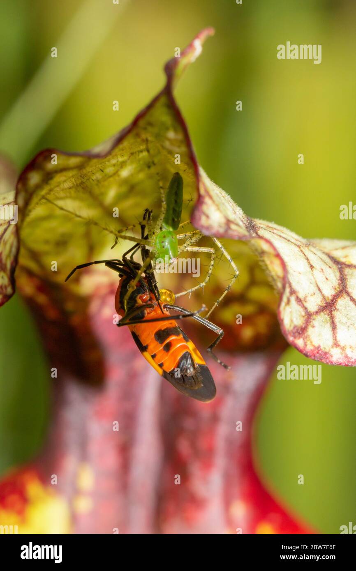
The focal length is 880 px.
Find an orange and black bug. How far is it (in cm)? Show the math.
Position in the image: (160, 325)
Endpoints: (115, 259), (209, 399)
Size in the image = √((209 - 115)² + (399 - 259)²) = 169 px
True size ≈ 1.4 cm
Depth = focal length × true size / size in the image = 880 × 1.4 / 169 = 7.3 cm
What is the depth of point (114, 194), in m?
0.076
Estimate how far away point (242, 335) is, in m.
0.087
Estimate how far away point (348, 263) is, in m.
0.073
